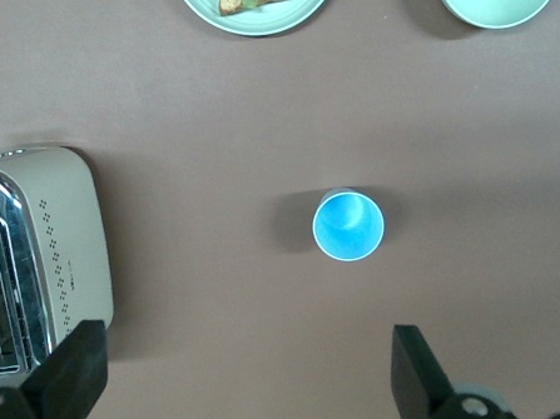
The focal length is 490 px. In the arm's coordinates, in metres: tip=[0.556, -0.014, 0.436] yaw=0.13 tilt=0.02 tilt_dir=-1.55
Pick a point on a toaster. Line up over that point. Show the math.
Toaster: at (8, 219)
Going straight down, the gripper lands at: (273, 178)
Gap right in the image ≈ -0.234 m
Gap up in the image ≈ -0.008 m
Image right, in the arm's axes = (cos(yaw), sin(yaw)) = (cos(0.13), sin(0.13)) = (0.992, 0.130)
Image up, in the arm's axes = (-sin(yaw), cos(yaw)) = (-0.130, 0.992)
Move = gap right × image right + gap up × image up = -0.234 × (0.992, 0.130) + (-0.008) × (-0.130, 0.992) = (-0.231, -0.038) m
Goal = tip + move = (0.556, -0.014) + (-0.231, -0.038) = (0.325, -0.052) m
Length of the move = √((-0.231)² + (-0.038)²) = 0.234 m
Lined up to begin with (within 0.02 m)? 0.234 ≥ 0.02, so no
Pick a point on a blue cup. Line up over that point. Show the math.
Blue cup: at (347, 222)
Going straight down, the gripper lands at: (273, 178)
Gap right in the image ≈ 0.091 m
Gap up in the image ≈ -0.054 m
Image right, in the arm's axes = (cos(yaw), sin(yaw)) = (cos(0.13), sin(0.13)) = (0.992, 0.130)
Image up, in the arm's axes = (-sin(yaw), cos(yaw)) = (-0.130, 0.992)
Move = gap right × image right + gap up × image up = 0.091 × (0.992, 0.130) + (-0.054) × (-0.130, 0.992) = (0.097, -0.042) m
Goal = tip + move = (0.556, -0.014) + (0.097, -0.042) = (0.653, -0.056) m
Length of the move = √(0.097² + (-0.042)²) = 0.106 m
Lined up to begin with (within 0.02 m)? 0.106 ≥ 0.02, so no
